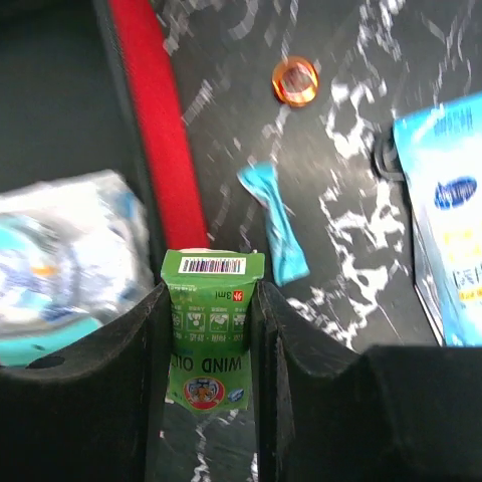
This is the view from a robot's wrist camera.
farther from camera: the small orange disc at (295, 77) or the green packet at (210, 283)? small orange disc
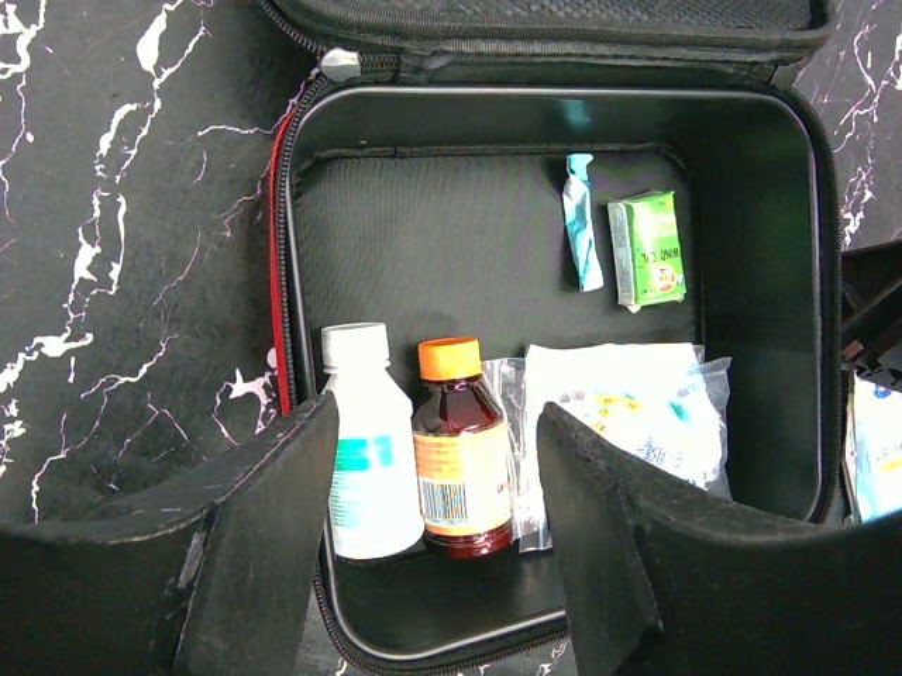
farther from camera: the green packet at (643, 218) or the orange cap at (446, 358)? green packet
